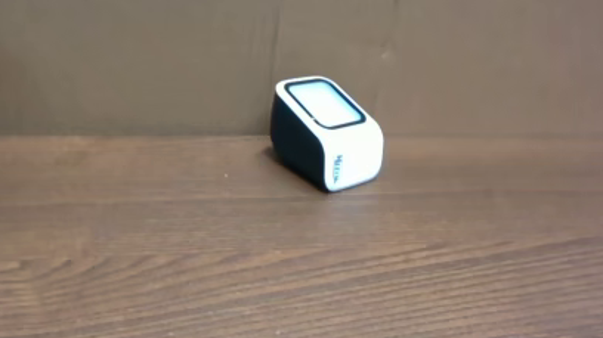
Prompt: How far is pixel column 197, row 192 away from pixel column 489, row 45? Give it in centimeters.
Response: 44.2 cm

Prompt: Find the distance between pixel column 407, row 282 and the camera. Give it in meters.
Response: 0.404 m

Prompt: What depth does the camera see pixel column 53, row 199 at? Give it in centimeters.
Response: 43.8 cm

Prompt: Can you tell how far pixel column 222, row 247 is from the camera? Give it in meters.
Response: 0.411 m

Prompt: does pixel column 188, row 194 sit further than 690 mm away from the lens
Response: No

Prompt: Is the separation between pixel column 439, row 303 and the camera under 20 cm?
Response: No

